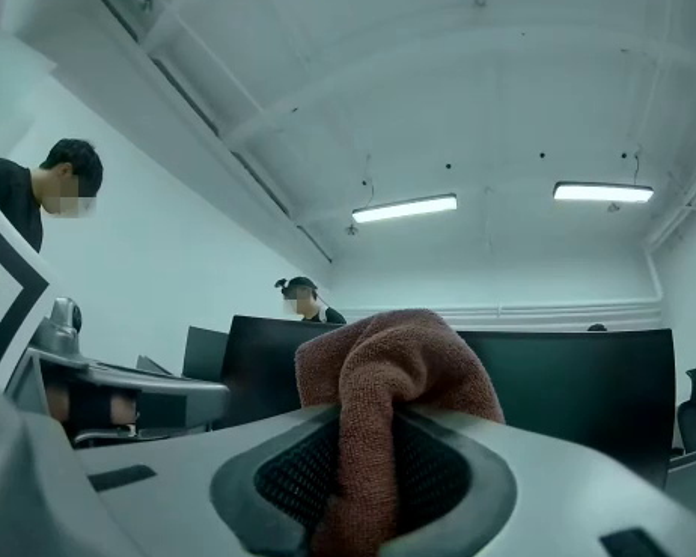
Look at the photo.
Query: How much further from the camera does the point at [509, 253] appear to be than the nubbly terry cloth at [395, 359]? Answer in a sentence.
Result: The front-to-back separation from the nubbly terry cloth at [395, 359] back to the point at [509, 253] is 8.6 feet.
Query: The point at [461, 211] or the point at [511, 188], farther from camera? Answer in a sentence.
Result: Between the point at [461, 211] and the point at [511, 188], the greater distance from the camera belongs to the point at [461, 211].
Query: At what distance from the camera does the point at [528, 213] appear? Answer in a sentence.
Result: The point at [528, 213] appears at a camera distance of 7.9 feet.
Query: Is the point at [223, 270] further back in the scene than the point at [273, 205]? Return a boolean.
Result: false
